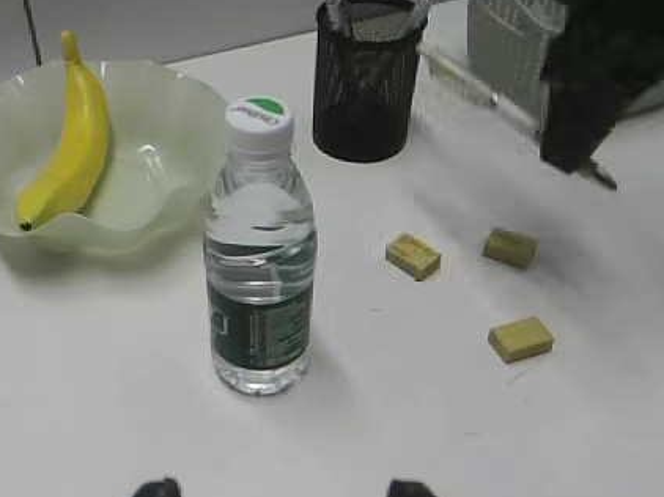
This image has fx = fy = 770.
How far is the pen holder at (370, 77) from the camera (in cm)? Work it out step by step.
Real span ≈ 7.5 cm
Edge pixels: (315, 73), (416, 80)
Span in the image = √((416 - 315)² + (80 - 73)²) = 101 px
Distance = focal length · real span / span in the image = 770 · 7.5 / 101 = 57.2 cm
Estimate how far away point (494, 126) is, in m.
0.645
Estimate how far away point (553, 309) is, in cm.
50.1
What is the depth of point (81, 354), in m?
0.472
